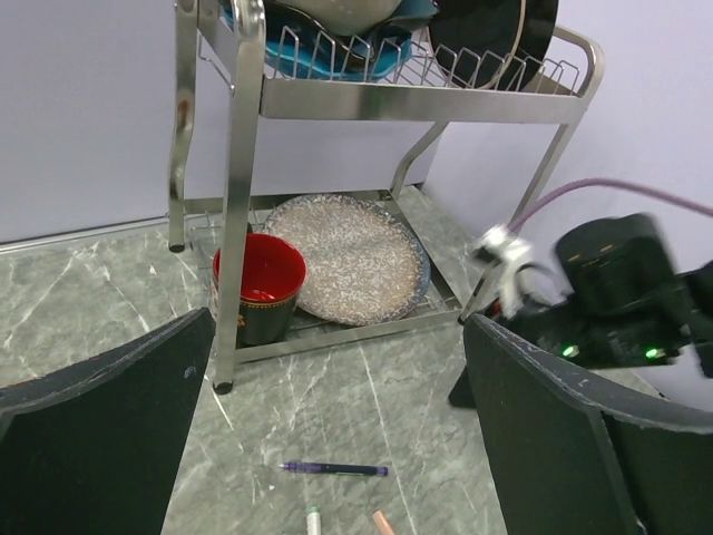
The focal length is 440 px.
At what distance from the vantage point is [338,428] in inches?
20.28

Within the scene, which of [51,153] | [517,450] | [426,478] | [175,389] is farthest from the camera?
[51,153]

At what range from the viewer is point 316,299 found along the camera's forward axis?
0.616 m

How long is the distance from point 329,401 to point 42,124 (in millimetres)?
507

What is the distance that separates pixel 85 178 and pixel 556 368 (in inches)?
27.84

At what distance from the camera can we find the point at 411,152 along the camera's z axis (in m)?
0.735

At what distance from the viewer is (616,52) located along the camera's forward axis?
66.1 centimetres

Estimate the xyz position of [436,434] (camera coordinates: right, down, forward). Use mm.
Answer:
(101, 203, 539)

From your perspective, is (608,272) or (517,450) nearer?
(517,450)

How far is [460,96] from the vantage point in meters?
0.386

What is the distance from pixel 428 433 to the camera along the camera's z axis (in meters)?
0.537

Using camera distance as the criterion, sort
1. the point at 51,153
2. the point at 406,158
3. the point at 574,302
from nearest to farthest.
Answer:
the point at 574,302
the point at 51,153
the point at 406,158

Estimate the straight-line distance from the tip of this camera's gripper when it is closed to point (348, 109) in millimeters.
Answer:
240

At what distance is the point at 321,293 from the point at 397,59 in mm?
330

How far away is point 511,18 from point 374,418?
0.463m

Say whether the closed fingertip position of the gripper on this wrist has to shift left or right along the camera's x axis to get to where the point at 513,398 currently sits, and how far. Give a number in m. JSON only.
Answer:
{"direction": "right", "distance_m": 0.043}

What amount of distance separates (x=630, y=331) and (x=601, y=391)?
0.956 ft

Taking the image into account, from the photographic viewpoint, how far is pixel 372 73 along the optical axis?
38.4cm

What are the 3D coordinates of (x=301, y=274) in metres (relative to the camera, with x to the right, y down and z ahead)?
(-0.062, 0.005, 0.509)

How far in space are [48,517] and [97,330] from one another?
539mm

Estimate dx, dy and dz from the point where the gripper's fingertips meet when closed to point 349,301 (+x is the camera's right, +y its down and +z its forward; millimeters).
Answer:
(-2, 27, 482)

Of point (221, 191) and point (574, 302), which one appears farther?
point (221, 191)

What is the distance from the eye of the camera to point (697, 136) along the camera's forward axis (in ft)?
1.992

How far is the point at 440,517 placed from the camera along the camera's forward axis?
465 mm

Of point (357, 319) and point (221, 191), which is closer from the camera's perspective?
point (357, 319)

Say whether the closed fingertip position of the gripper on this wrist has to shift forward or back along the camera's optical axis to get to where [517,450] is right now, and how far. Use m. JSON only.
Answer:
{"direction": "back", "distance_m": 0.050}

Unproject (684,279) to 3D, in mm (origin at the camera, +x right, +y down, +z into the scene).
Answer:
(248, 7, 324)
